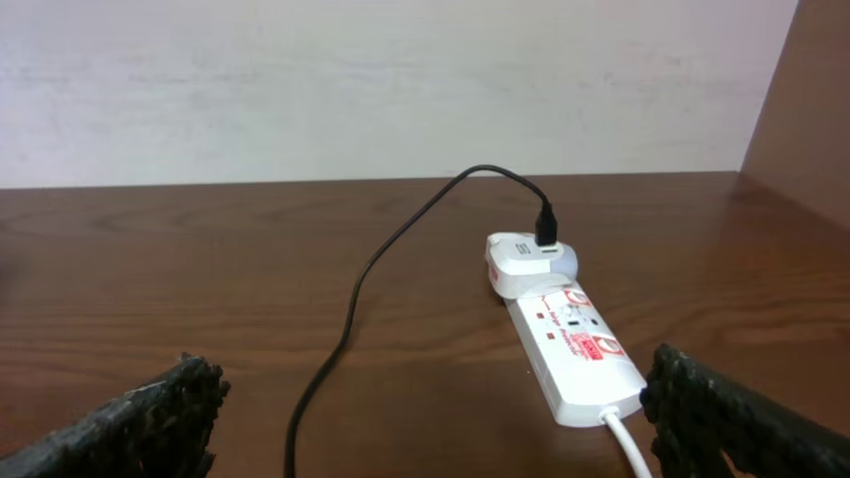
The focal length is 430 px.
In the left-right direction, the socket at (x=571, y=337) is displaced from the claw by 10.8 cm right.
Along the camera's viewing axis, the socket at (x=571, y=337) is 31.0 cm out.
